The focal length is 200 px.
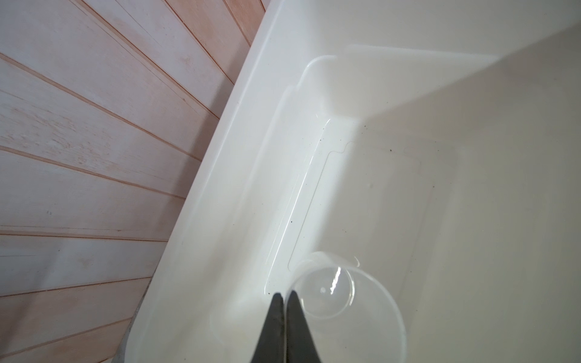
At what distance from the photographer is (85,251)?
260 millimetres

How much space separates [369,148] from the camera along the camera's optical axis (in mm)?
284

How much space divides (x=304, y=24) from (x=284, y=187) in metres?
0.159

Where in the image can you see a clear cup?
(346, 314)

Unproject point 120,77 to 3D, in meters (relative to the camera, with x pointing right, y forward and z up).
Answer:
(-0.187, 0.232, 0.117)

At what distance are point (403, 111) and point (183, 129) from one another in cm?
30.6

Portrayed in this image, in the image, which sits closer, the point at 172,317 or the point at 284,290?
the point at 172,317

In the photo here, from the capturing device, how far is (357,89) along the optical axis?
0.244 m

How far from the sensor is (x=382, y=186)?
268 millimetres

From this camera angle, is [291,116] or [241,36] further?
[241,36]

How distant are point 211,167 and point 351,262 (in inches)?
8.14

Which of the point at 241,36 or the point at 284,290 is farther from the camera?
the point at 241,36

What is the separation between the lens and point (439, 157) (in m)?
0.252

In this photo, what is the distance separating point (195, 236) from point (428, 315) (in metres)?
0.254

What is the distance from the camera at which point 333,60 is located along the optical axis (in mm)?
221

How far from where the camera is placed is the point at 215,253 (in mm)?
181

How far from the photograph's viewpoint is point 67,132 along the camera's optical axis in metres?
0.211

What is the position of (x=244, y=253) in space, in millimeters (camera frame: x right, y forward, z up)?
(-43, 219, -66)
